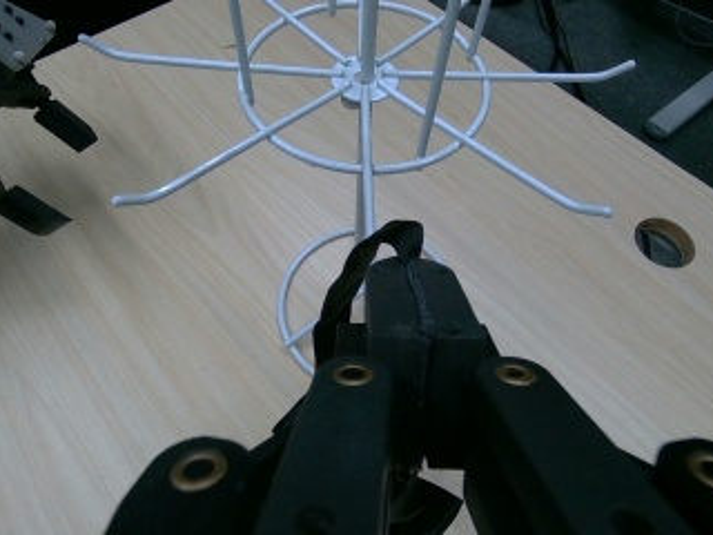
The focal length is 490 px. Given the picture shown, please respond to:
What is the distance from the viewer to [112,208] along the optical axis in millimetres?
410

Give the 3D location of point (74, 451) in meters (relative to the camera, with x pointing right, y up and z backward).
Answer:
(-0.184, -0.120, -0.317)

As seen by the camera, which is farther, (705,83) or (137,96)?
(705,83)

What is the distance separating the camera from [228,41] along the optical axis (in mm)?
511

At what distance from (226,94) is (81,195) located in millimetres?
163

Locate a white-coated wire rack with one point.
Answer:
(364, 134)

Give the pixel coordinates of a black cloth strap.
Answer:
(406, 237)

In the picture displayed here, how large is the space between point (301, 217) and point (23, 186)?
0.804 feet

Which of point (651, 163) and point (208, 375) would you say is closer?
point (208, 375)

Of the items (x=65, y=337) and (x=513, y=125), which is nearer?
(x=65, y=337)

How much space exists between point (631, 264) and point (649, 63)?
1.36 meters

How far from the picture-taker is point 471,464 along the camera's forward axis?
0.264 feet

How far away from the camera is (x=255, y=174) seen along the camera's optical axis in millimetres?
428

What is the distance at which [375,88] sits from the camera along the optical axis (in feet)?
0.64

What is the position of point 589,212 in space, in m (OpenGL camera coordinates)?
(0.079, 0.018, -0.162)

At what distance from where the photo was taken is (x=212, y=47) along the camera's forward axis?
506 mm

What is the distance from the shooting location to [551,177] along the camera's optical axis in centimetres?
43.1

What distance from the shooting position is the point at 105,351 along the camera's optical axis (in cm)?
35.0

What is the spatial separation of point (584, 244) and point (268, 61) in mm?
361
